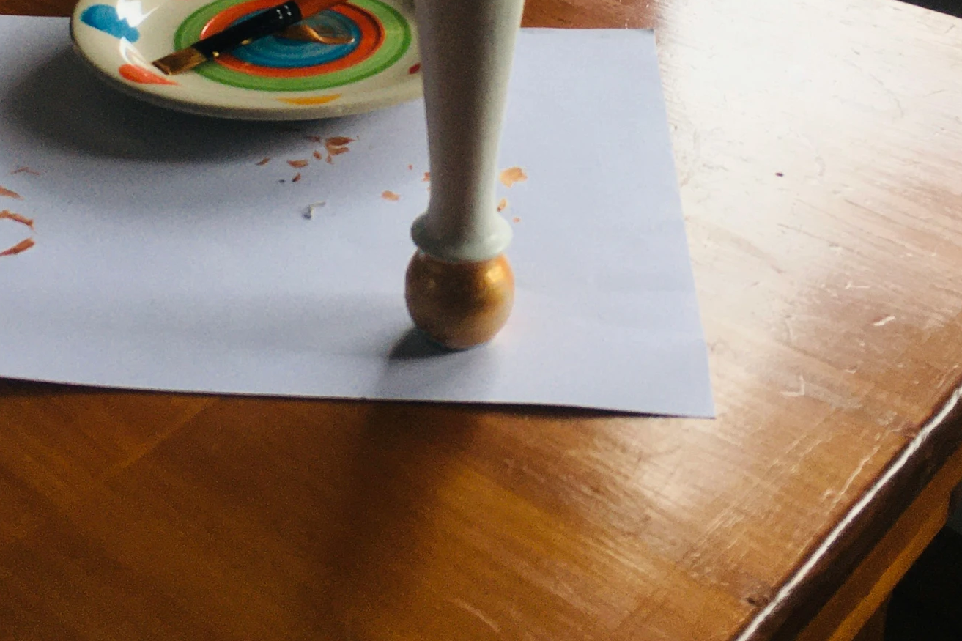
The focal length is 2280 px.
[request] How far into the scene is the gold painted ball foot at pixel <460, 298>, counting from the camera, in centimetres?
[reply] It's roughly 73.5 cm from the lens.
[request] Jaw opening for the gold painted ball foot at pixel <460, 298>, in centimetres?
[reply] I'd put it at 3.4 cm.
